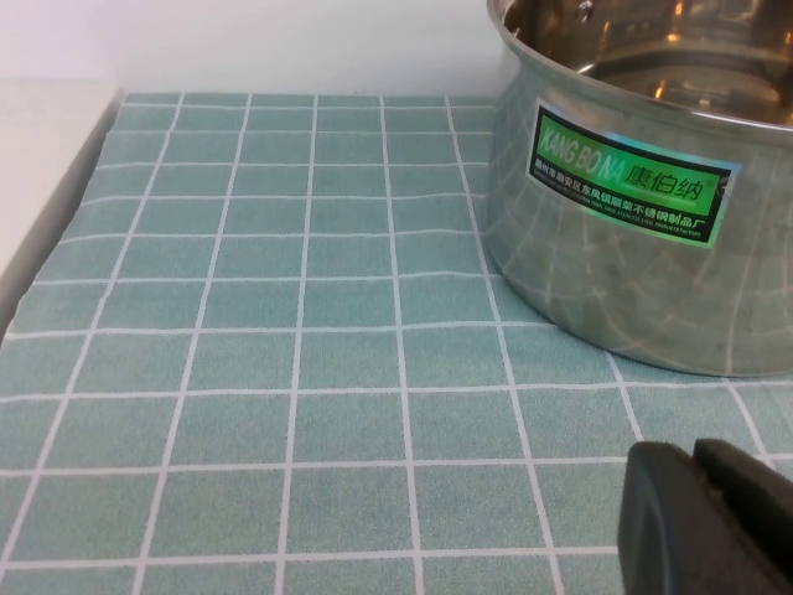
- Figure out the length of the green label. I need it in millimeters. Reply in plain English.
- Somewhere around 84 mm.
